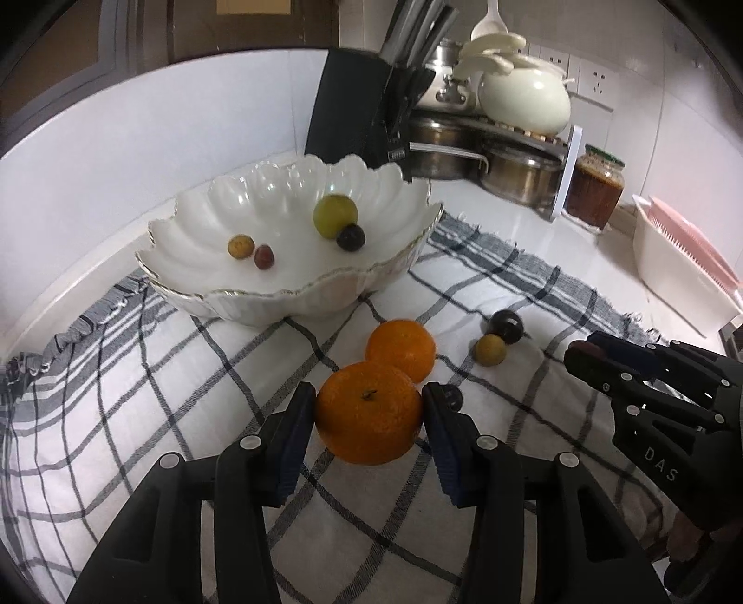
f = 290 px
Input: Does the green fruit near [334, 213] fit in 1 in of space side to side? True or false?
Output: false
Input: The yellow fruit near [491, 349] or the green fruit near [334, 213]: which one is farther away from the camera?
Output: the green fruit
